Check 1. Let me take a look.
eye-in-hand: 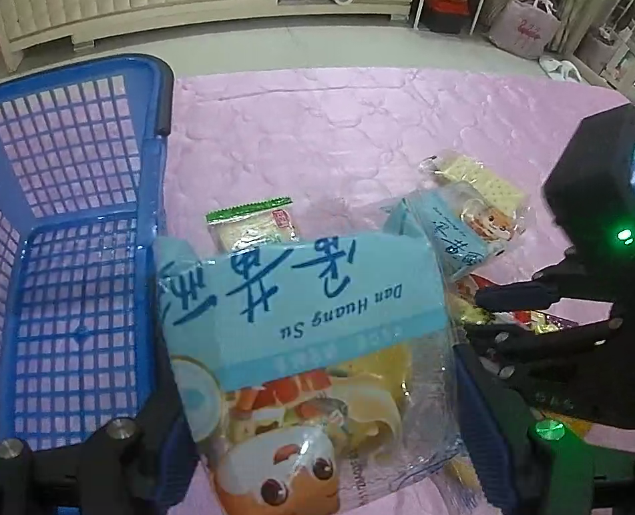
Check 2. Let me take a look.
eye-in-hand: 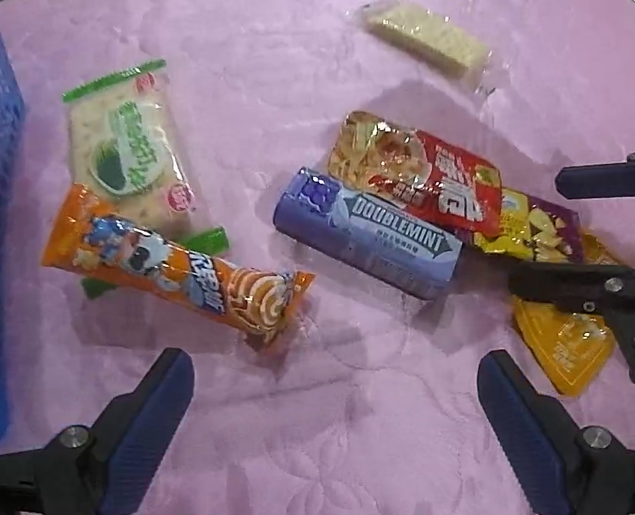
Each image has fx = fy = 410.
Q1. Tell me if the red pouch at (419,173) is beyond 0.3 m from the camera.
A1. Nope

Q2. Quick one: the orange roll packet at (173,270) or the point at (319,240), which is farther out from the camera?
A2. The point at (319,240)

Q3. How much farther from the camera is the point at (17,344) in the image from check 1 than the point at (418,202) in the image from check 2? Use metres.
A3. 0.058 m

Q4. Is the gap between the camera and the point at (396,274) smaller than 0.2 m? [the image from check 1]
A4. Yep

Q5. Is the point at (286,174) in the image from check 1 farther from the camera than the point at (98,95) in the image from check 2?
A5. Yep

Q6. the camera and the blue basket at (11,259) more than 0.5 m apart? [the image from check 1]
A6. Nope

